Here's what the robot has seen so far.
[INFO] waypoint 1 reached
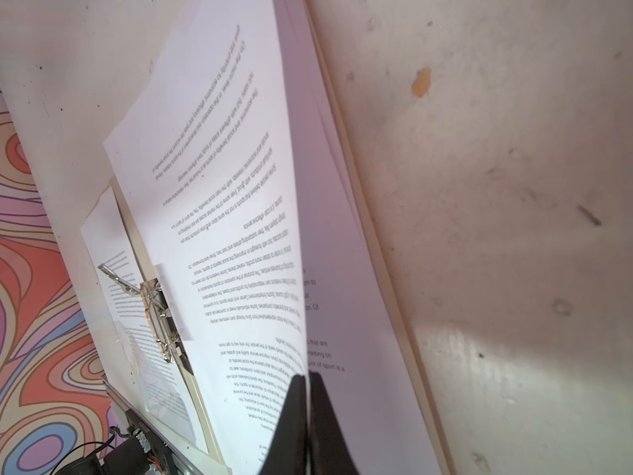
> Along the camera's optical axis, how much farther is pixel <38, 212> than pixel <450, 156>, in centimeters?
About 51.4 cm further away.
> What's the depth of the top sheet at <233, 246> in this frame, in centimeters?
The camera is 16.2 cm from the top sheet at <233, 246>.
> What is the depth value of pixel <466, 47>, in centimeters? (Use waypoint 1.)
It's 8.0 cm away.
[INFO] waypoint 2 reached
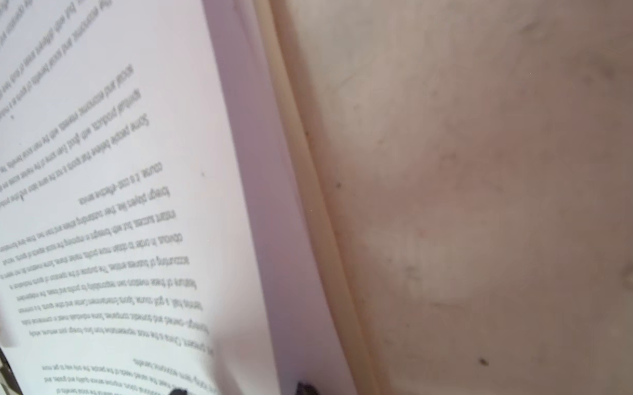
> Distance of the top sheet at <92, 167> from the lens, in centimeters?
Depth: 10.5 cm.
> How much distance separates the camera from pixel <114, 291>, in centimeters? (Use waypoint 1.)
Around 37.3 cm.
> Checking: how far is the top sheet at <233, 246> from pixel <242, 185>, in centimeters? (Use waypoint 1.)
That's roughly 3.8 cm.
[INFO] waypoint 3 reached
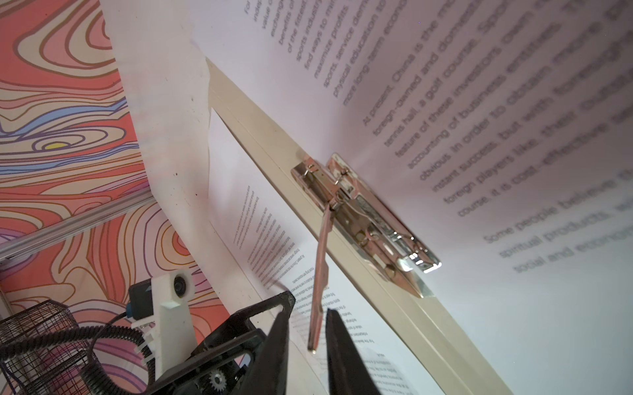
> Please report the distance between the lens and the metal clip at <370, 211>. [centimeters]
I'd estimate 12.1 cm.
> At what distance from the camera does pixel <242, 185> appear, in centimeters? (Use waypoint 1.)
Somewhere near 14.3 cm.
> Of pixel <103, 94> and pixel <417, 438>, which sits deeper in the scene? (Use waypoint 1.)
Pixel <103, 94> is further away.
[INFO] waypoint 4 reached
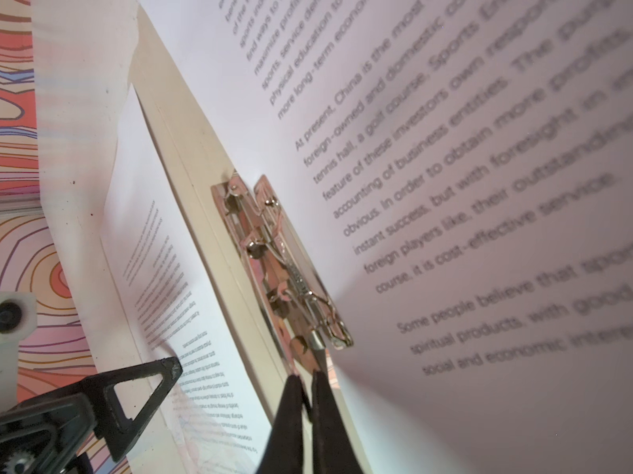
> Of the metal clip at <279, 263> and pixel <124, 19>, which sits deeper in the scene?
Pixel <124, 19> is the farther one.
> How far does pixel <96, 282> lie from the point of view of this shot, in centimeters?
Estimated at 36.3 cm.
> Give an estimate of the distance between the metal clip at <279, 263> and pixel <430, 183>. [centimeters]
roughly 6.3 cm
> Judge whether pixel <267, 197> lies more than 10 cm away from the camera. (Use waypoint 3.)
yes
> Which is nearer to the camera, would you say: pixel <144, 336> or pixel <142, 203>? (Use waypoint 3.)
Closer: pixel <144, 336>
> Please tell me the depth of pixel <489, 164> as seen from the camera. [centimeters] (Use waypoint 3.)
Depth: 7.8 cm.
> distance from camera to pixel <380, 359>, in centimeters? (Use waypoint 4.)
I'd say 9.0 cm.
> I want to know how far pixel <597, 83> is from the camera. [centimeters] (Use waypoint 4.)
About 5.1 cm.
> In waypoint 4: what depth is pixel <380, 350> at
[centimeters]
Pixel <380, 350> sits about 9.0 cm away.
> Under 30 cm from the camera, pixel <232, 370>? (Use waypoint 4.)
yes
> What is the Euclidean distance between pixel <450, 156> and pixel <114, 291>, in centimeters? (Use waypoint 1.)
About 45.1 cm, straight-line.
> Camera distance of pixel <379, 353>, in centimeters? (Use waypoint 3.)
I'd say 17.7 cm.
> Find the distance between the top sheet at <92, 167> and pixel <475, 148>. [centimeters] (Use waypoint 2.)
It's about 10.9 cm.
